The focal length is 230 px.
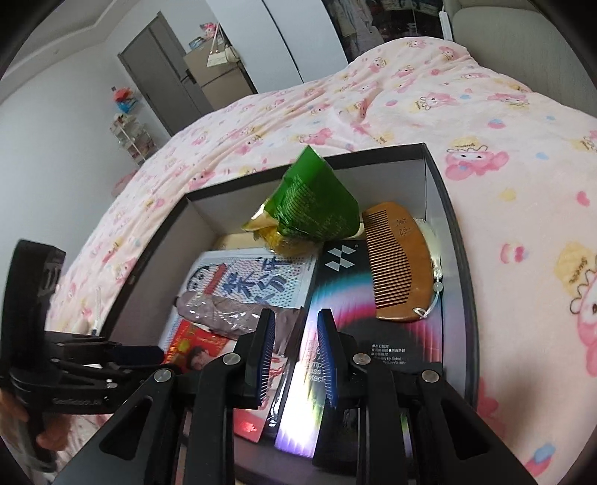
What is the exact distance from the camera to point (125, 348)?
0.15m

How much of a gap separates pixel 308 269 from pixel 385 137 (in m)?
0.28

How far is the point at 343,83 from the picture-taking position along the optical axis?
66.1cm

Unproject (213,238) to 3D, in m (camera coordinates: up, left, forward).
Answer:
(0.024, 0.120, 0.322)

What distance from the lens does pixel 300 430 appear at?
0.12 m

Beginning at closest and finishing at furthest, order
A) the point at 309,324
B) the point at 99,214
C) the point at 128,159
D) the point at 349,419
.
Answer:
the point at 349,419 < the point at 309,324 < the point at 99,214 < the point at 128,159

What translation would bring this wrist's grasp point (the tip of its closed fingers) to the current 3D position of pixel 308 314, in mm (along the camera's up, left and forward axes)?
(-9, -9, 44)

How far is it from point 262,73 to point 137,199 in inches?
54.56

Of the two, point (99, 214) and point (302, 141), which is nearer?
point (302, 141)

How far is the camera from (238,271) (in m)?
0.23

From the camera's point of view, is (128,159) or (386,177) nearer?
(386,177)

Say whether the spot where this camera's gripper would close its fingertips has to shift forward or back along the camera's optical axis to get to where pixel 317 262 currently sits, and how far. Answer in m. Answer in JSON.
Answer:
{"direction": "forward", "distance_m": 0.074}

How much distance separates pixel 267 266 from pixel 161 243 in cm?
13.9

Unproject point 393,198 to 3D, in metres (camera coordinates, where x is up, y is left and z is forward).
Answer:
(0.055, -0.094, 0.203)

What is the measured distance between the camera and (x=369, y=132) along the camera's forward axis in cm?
35.0

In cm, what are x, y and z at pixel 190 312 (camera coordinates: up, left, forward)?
(-5.5, 10.0, 20.1)

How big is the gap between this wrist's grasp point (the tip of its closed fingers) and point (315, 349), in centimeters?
3.9

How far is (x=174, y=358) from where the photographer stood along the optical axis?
187 millimetres

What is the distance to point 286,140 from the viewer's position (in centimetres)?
48.2

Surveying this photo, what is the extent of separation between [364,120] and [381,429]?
0.48 metres

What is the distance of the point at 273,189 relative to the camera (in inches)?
9.40

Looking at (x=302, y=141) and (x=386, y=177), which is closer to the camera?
(x=386, y=177)

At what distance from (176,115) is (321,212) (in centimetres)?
292.2

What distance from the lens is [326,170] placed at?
17.6 centimetres

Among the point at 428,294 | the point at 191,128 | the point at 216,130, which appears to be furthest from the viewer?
the point at 191,128

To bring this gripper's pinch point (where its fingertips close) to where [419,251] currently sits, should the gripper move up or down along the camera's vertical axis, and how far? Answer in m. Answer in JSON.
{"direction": "up", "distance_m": 0.039}

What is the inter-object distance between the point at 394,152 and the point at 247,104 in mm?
901
